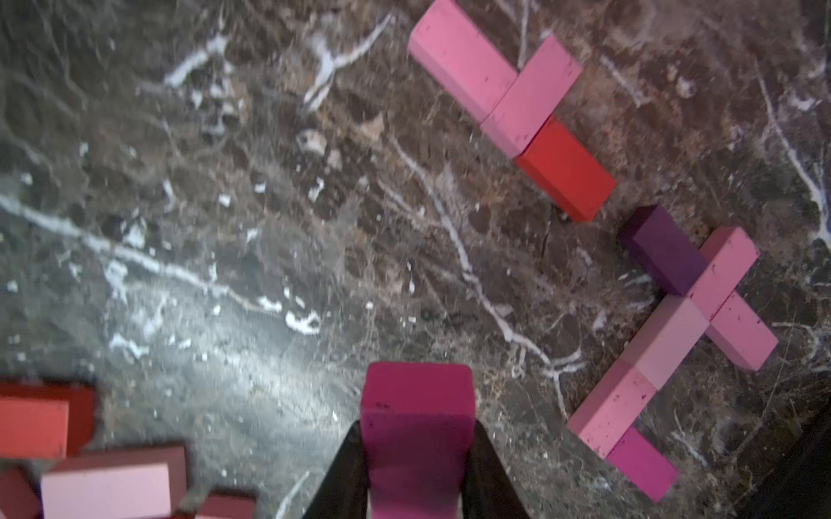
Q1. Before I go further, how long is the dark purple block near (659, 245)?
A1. 6.3 centimetres

